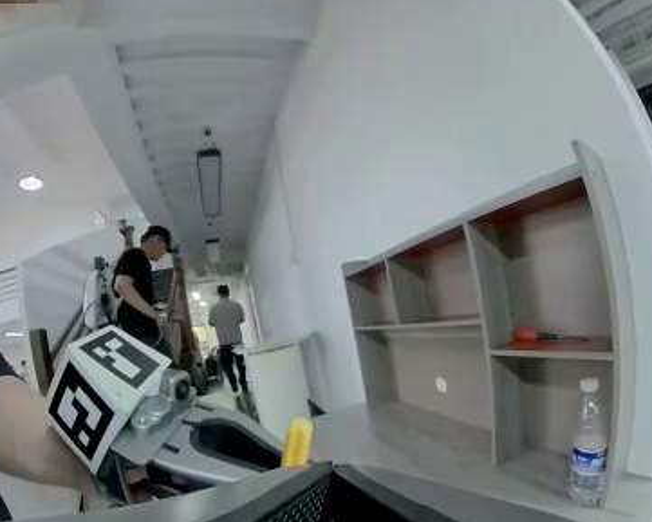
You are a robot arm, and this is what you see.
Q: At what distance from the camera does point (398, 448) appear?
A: About 61.7 centimeters
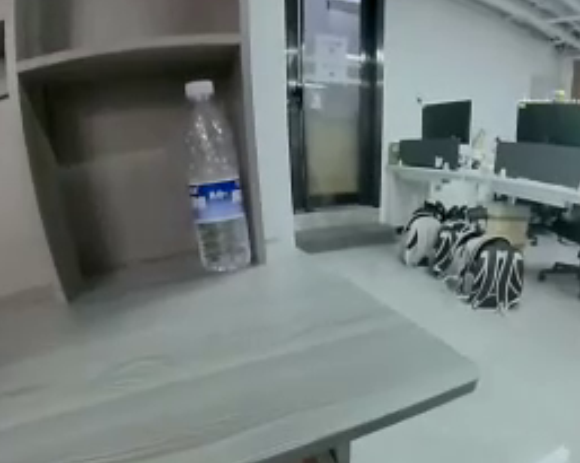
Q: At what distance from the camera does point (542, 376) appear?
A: About 120.6 centimeters
